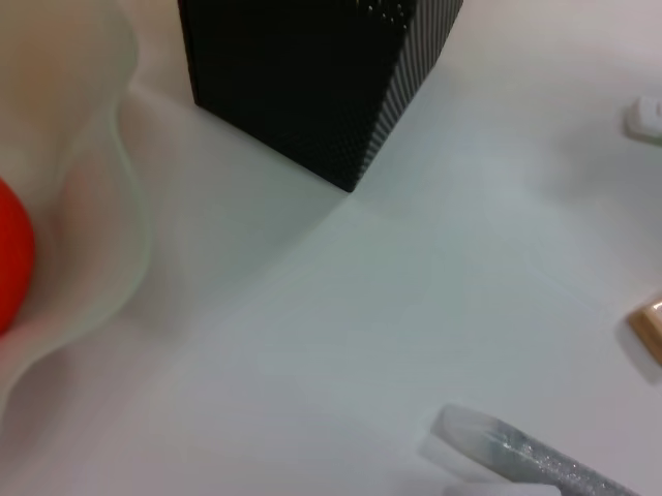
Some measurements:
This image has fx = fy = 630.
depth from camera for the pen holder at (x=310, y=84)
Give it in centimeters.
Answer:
19.2cm
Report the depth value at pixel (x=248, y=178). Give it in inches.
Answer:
9.4in
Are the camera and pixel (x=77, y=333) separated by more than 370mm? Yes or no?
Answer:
No
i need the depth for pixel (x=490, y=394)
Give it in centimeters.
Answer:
21.7cm
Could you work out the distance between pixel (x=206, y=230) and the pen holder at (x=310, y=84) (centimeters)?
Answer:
6.9cm
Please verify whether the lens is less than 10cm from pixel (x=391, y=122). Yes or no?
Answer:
No
